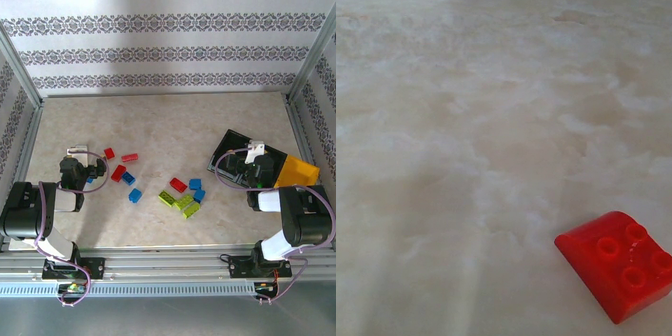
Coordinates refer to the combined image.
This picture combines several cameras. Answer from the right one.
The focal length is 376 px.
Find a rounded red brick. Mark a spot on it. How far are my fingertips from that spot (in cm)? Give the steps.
Where the fingertips would meet: at (491, 321), depth ≈ 9.4 cm
Rounded red brick: at (620, 265), depth ≈ 15.7 cm
Ahead = object depth − fingertip depth = 15.7 − 9.4 = 6.3 cm
Right of the fingertips ≈ 5.5 cm
Down from the fingertips ≈ -0.1 cm
Total distance = √(ahead² + right² + down²) = √(6.3² + 5.5² + (-0.1)²) = 8.4 cm
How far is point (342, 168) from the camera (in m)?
0.222
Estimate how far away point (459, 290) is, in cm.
17.1
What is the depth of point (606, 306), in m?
0.162
